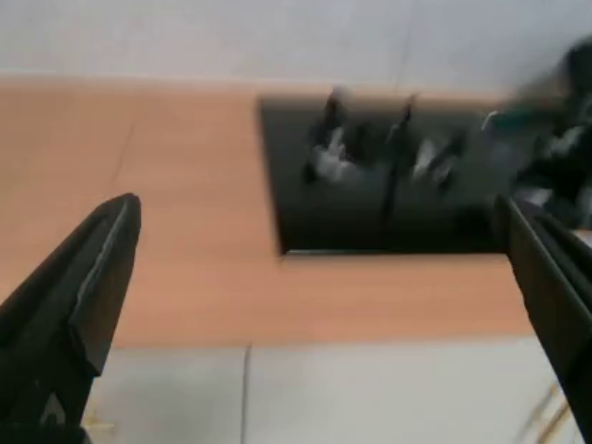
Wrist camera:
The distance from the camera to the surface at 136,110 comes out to 73.5cm.
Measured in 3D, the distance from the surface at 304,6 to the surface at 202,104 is 25.6cm.
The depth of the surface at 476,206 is 61.3cm.
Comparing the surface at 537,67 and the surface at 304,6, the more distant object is the surface at 537,67.
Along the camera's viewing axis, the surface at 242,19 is 81.9cm out.
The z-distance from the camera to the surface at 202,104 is 77.5cm.
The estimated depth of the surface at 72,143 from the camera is 63.4cm.
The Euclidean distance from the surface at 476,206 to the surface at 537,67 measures 53.7cm.
